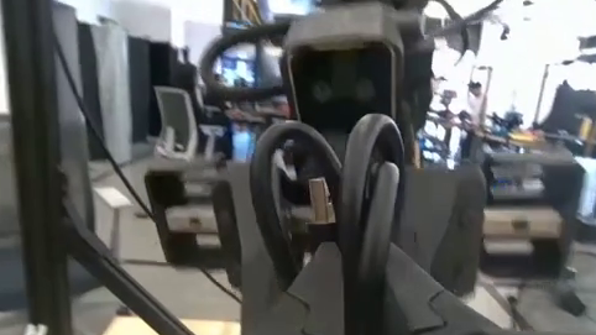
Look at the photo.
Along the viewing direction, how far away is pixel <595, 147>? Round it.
The camera is 410 centimeters from pixel <595, 147>.

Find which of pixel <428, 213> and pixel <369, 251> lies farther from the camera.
Pixel <428, 213>, I'd say.

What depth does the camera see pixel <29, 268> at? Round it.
44 centimeters.

